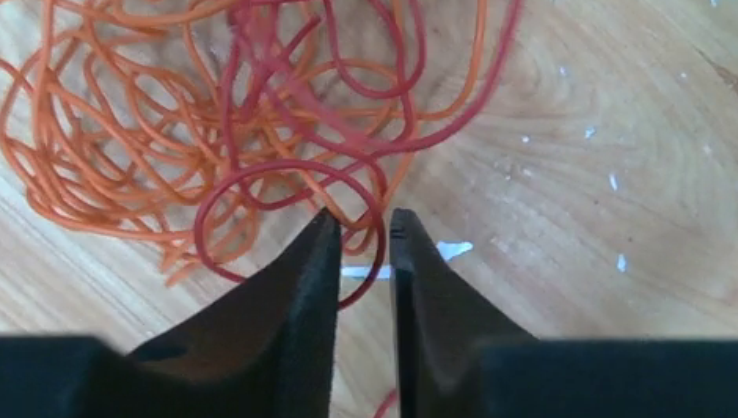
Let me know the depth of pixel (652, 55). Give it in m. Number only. 0.165
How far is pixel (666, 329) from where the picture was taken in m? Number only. 0.175
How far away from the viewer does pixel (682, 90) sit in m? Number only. 0.166
